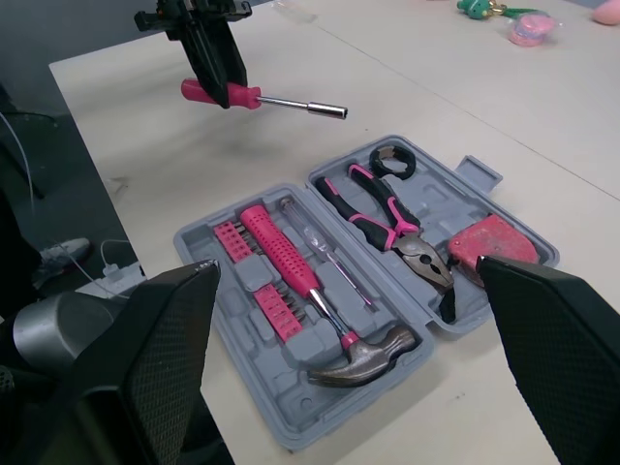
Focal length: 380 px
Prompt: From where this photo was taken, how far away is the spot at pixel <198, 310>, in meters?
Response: 0.086 m from the camera.

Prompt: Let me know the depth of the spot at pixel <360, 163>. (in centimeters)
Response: Around 39.0 cm.

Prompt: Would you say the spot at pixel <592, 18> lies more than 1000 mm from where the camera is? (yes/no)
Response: No

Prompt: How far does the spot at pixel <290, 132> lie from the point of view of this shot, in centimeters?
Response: Roughly 45.4 cm from the viewpoint.

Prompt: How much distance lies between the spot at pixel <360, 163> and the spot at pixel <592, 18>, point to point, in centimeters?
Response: It comes to 55.7 cm.

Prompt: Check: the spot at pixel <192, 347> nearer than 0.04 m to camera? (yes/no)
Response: No

